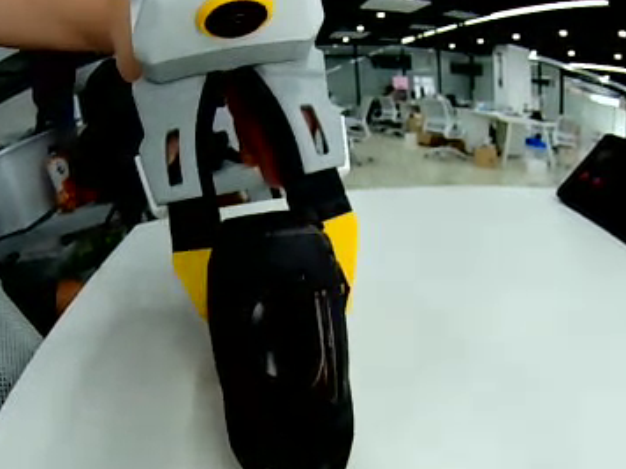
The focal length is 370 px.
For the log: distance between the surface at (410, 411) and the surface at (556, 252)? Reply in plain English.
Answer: 24.2cm or so.
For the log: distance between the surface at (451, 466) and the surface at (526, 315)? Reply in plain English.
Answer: 12.9cm or so.
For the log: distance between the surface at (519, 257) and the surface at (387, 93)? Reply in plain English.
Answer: 556.8cm or so.
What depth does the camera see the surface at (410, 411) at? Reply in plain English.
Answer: Depth: 14.9cm.
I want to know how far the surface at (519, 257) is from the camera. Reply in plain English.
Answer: 28.6cm.
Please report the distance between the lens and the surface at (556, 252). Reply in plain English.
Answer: Somewhere near 29.3cm.
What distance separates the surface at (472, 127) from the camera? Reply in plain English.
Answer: Its depth is about 427.8cm.
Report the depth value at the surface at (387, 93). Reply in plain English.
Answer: That's 532.0cm.
